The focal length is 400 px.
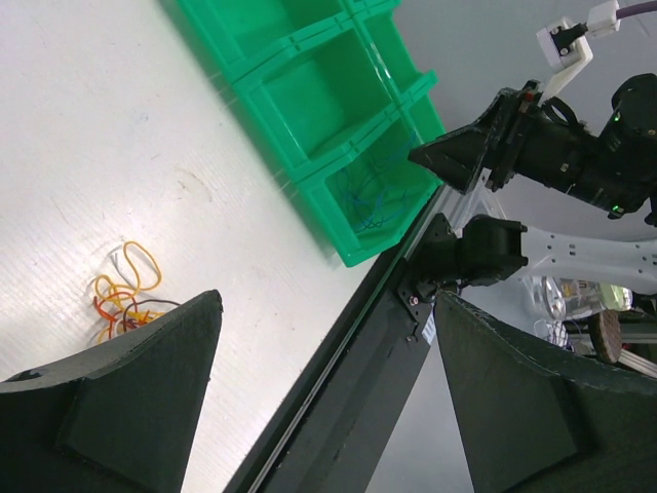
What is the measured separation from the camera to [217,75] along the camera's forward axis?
0.431 meters

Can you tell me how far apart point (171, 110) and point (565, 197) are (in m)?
0.733

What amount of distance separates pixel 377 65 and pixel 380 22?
0.156 meters

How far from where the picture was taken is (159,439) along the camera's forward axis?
0.096m

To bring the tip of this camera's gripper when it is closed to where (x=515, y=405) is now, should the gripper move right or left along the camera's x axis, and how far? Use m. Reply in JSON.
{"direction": "right", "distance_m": 0.041}

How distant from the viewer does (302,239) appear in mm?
480

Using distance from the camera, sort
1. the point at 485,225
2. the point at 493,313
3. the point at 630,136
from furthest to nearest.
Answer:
the point at 493,313
the point at 485,225
the point at 630,136

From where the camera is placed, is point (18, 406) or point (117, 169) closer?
point (18, 406)

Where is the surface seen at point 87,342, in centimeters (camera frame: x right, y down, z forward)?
(-19.0, 7.0, 31.1)

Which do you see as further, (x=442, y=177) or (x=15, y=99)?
(x=442, y=177)

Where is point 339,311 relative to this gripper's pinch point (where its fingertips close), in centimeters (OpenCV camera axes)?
(1.2, 5.6, 35.4)

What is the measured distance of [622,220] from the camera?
2.444 ft

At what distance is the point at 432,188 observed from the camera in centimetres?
54.5

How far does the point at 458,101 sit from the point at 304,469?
677 mm

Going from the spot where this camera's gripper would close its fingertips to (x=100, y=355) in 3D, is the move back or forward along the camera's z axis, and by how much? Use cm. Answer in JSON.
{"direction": "back", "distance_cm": 6.3}

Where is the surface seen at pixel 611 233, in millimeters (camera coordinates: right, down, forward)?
(546, -37, 776)

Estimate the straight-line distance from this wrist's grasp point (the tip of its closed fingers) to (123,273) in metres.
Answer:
0.255

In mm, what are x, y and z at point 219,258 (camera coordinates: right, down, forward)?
(-111, 5, 401)

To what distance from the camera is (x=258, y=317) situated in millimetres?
422

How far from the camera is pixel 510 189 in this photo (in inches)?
32.80

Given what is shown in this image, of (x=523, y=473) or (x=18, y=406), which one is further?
(x=523, y=473)

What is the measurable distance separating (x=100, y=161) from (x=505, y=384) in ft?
1.172

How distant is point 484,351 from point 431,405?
54.5 centimetres

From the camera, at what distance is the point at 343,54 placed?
50.7 cm

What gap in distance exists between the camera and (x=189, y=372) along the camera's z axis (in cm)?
11.5

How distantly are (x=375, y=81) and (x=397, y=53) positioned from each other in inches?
6.37

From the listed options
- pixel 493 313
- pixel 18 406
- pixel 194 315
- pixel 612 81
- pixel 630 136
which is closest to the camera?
pixel 18 406
